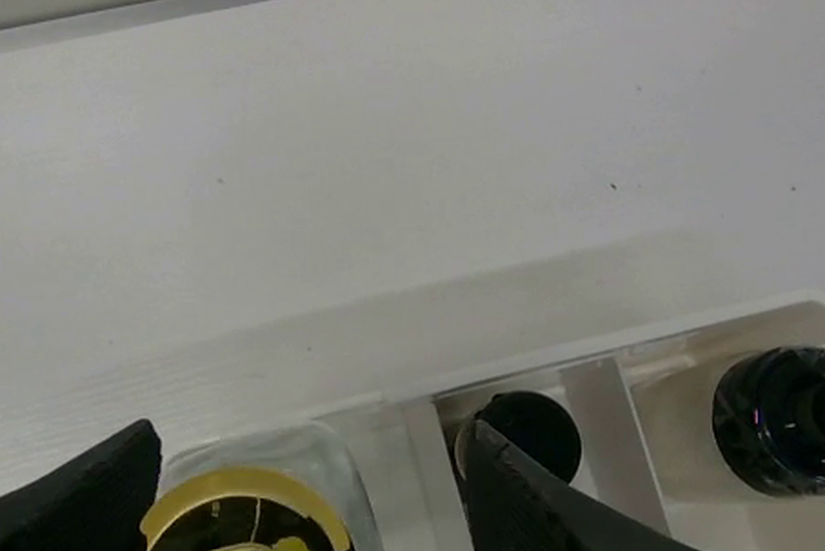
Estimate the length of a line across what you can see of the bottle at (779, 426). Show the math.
Physical size ~ 5.6 cm
Edges: (775, 350), (784, 497)
Size in the image = sqrt((784 - 775)**2 + (497 - 350)**2) = 147 px
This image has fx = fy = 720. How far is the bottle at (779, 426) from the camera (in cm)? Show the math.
Distance from the camera = focal length * physical size / size in the image = 720 * 5.6 / 147 = 27.4 cm
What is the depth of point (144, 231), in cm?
38.3
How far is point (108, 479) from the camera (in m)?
0.117
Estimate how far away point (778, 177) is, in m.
0.416
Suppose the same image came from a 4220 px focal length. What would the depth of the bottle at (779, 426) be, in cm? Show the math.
Distance from the camera = focal length * physical size / size in the image = 4220 * 5.6 / 147 = 160.8 cm
